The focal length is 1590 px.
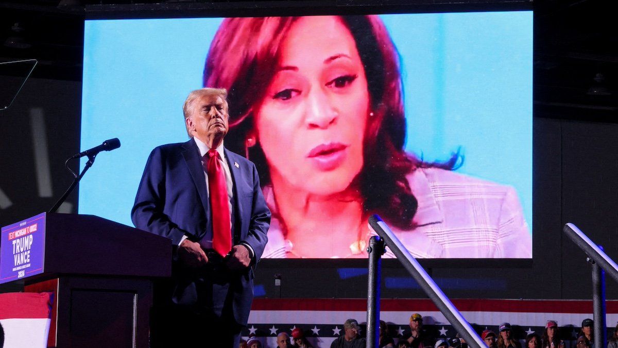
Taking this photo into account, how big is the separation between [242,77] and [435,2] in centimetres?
162

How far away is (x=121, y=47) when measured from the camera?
12242 millimetres

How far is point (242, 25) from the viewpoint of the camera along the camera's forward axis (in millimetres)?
12398

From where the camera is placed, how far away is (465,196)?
38.7ft

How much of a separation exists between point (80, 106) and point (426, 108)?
8.11 m

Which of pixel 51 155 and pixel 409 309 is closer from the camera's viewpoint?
pixel 409 309

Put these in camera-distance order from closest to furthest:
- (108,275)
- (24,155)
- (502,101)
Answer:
(108,275), (502,101), (24,155)

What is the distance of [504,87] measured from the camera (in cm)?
1184

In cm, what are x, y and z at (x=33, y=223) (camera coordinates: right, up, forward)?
(-78, -14, 449)

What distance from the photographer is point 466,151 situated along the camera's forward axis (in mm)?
11812

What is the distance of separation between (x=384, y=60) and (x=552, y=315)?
2655mm

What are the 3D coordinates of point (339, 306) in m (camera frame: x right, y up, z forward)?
(0.25, -1.11, 13.25)

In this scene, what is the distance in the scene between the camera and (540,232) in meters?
20.6

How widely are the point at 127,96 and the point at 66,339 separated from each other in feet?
26.1

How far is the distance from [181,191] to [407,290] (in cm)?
1374

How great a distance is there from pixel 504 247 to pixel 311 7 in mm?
2399

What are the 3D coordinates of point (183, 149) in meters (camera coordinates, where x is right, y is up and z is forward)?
(-0.47, 0.09, 6.00)

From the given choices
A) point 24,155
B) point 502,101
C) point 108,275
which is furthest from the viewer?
point 24,155

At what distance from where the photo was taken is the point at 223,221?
5.75 m

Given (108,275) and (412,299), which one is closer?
(108,275)

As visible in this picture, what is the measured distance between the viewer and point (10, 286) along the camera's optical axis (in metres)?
18.2

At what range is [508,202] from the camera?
11.6 metres

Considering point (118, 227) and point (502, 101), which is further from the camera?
point (502, 101)
